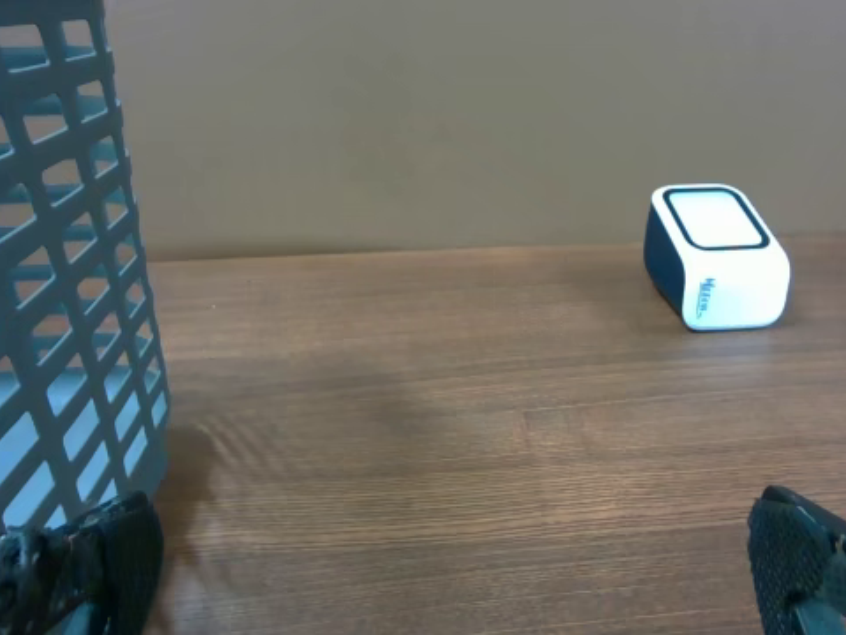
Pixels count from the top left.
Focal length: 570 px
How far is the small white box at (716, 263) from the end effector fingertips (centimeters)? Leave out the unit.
41.5
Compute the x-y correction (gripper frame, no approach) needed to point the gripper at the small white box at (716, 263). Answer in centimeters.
right: 20.1 / down: 8.7
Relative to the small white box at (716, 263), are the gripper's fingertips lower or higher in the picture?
lower
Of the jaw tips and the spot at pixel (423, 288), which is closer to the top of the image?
the spot at pixel (423, 288)
